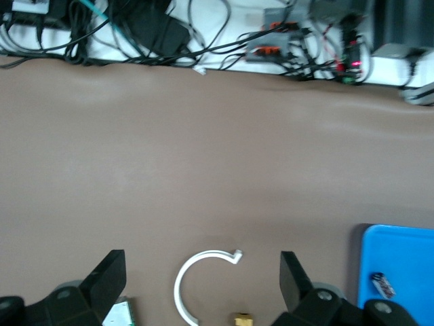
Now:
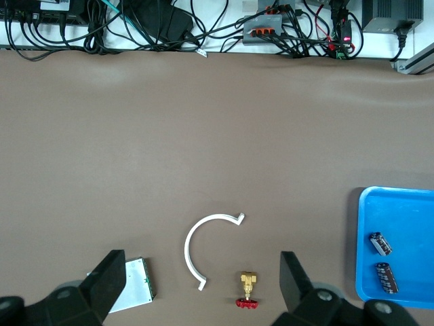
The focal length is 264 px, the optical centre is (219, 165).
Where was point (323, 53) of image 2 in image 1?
[330, 77]
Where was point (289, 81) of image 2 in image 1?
[294, 106]
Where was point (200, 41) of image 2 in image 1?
[198, 56]
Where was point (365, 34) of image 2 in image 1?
[374, 58]
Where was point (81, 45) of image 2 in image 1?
[61, 53]
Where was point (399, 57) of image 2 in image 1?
[409, 85]
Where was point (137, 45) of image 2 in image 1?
[127, 57]
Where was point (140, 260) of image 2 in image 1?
[125, 303]
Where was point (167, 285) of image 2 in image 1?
out of view
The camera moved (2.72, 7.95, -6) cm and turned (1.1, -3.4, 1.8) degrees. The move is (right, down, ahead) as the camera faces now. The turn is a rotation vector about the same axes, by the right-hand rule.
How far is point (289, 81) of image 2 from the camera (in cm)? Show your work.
Same point in image 1: (294, 106)
Lens distortion: small
Without the rotation = (294, 106) rotated by (-1.1, 3.4, -1.8) degrees = (309, 108)
Parallax in y = 108 − 81 = 27 px
Pixels from centre = 108 − 165 = -57 px
Depth = (focal length × move down − pixels from centre × move ahead) ÷ parallax = (264 × 7.95 − (-57) × (-6)) ÷ 27 = (2098.8 − 342) ÷ 27 = 1756.8 ÷ 27 = 65.1 cm
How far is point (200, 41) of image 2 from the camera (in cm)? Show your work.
Same point in image 1: (198, 56)
Lens distortion: small
Without the rotation = (198, 56) rotated by (-1.1, 3.4, -1.8) degrees = (211, 63)
Parallax in y = 63 − 41 = 22 px
Pixels from centre = 63 − 165 = -102 px
Depth = (focal length × move down − pixels from centre × move ahead) ÷ parallax = (264 × 7.95 − (-102) × (-6)) ÷ 22 = (2098.8 − 612) ÷ 22 = 1486.8 ÷ 22 = 67.6 cm
